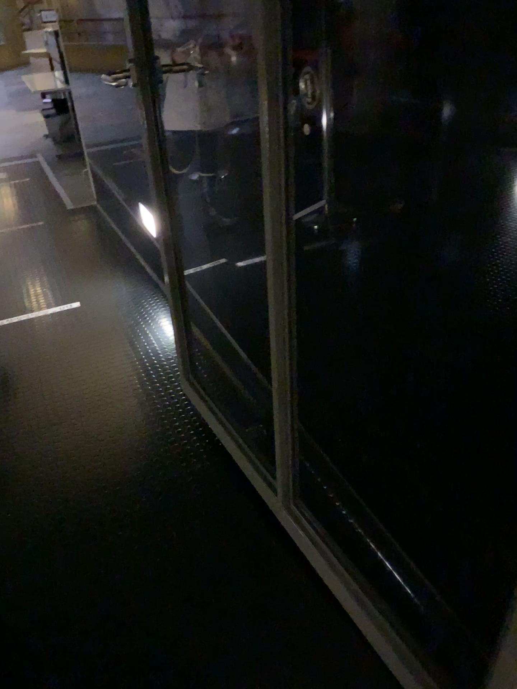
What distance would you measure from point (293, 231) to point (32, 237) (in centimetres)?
336

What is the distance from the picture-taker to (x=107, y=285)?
315cm

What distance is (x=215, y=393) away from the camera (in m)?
1.85

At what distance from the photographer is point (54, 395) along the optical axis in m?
2.23

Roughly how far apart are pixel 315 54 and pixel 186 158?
55cm

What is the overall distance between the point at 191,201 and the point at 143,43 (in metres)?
0.41

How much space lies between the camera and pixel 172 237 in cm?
163

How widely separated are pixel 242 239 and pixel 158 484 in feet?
2.88

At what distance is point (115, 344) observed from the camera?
2.56 metres

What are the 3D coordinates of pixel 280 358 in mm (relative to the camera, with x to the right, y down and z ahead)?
(49, 45, 1243)

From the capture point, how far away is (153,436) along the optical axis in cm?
196

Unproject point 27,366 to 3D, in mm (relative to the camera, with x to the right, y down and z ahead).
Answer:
(-988, 124, 2453)

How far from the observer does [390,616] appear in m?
1.21

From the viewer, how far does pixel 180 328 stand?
6.37ft

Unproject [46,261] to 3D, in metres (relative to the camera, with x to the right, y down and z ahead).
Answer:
(-1.31, -0.47, 3.54)

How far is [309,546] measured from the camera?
1.42m

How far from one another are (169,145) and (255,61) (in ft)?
1.62
